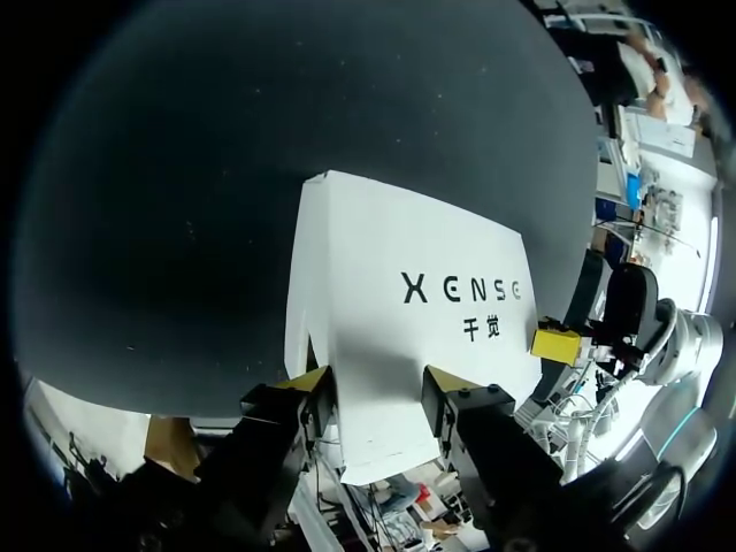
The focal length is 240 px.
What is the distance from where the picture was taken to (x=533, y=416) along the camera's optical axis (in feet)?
4.366

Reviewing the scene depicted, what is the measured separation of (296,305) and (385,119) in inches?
5.91

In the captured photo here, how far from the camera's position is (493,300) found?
0.167 meters

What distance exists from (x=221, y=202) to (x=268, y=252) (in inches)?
1.87

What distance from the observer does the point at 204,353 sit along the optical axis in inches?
5.77

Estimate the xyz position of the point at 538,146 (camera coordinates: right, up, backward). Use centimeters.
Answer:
(22.4, 19.3, -24.4)

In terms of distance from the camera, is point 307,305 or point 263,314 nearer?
point 307,305

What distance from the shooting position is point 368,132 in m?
0.152

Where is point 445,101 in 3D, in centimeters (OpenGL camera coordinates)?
(6.0, 16.4, -16.7)

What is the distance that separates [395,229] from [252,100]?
0.129 m

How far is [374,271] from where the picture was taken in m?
0.120

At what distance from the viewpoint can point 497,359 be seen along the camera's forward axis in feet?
0.518

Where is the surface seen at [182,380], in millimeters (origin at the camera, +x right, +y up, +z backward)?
(-165, -80, -141)

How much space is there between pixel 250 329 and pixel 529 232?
345mm

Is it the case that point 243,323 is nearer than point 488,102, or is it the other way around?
point 243,323

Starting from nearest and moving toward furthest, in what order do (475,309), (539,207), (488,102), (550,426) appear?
1. (475,309)
2. (488,102)
3. (539,207)
4. (550,426)

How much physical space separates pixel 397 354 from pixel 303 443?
64mm

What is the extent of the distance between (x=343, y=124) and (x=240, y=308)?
14.8 cm

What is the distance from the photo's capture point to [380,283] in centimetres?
12.0

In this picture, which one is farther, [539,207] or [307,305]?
[539,207]

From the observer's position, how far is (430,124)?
0.170 m

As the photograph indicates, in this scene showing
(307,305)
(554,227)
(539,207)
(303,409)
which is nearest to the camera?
(303,409)

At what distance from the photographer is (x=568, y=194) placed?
324 millimetres
